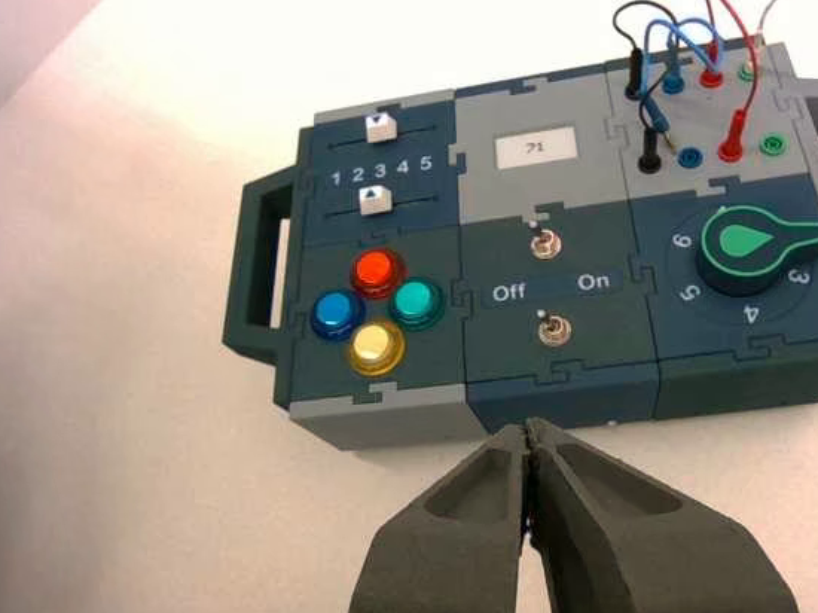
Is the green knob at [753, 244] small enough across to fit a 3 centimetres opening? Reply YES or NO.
NO

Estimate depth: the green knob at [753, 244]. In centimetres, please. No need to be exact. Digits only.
32

